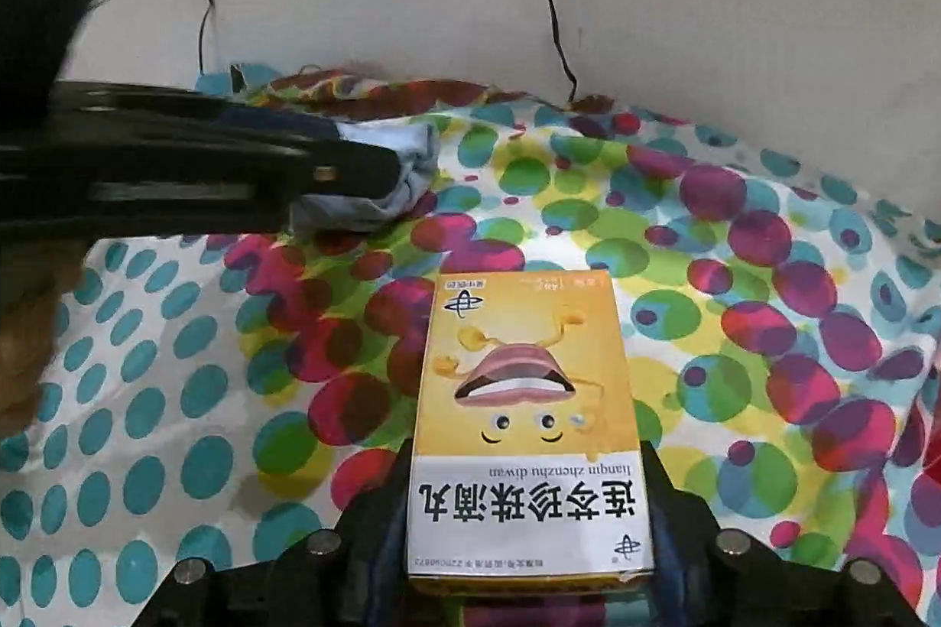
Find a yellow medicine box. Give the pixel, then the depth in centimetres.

(527,425), 10.2 centimeters

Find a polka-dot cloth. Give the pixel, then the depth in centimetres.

(144,425), 14.3 centimeters

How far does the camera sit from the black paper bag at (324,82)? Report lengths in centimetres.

no black paper bag visible

